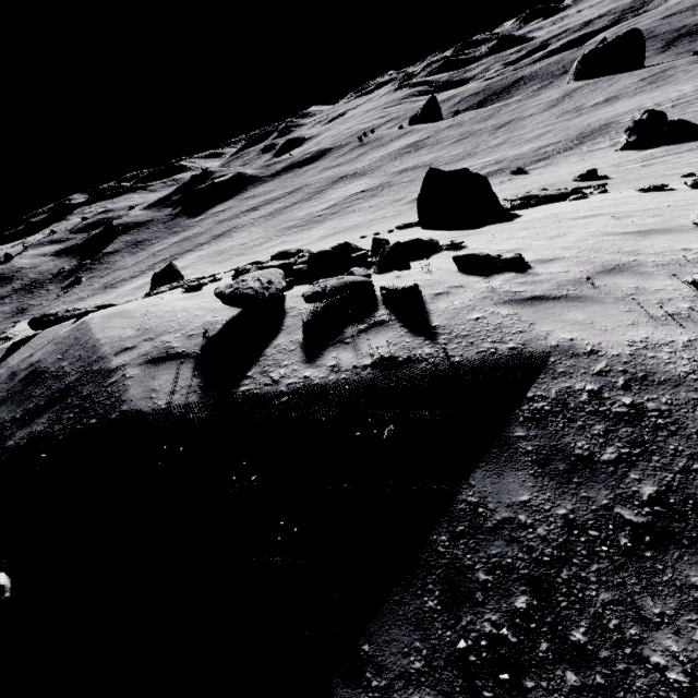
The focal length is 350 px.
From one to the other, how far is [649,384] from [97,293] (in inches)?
3186

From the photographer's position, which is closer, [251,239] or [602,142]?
[602,142]

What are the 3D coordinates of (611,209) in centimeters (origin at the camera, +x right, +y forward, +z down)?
(743, 989, -394)

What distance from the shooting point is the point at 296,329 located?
5719mm

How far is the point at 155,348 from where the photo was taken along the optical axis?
6.38m

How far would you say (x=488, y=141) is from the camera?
55188 millimetres

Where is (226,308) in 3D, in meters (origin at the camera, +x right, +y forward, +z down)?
(-2.58, 7.34, -0.86)

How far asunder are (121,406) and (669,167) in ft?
95.9

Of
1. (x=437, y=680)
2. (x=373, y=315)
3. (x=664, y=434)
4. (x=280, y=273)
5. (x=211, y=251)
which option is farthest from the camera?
(x=211, y=251)

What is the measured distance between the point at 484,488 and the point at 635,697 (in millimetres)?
1417

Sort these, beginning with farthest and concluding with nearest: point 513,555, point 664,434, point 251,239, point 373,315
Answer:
point 251,239 → point 373,315 → point 664,434 → point 513,555

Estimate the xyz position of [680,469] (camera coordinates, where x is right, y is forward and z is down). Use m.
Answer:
(2.60, 2.74, 0.95)

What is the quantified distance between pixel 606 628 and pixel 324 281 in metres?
5.49

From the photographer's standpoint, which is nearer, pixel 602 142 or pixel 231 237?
pixel 602 142

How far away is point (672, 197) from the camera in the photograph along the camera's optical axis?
10.1 m

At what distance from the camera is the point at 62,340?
340 inches

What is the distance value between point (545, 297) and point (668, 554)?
348 cm

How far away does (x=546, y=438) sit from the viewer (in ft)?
10.7

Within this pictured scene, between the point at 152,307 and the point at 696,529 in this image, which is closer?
the point at 696,529

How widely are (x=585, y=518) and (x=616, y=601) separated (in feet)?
1.75

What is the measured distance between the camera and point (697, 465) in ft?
8.95

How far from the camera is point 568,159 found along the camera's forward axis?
33406 millimetres

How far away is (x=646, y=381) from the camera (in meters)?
3.33
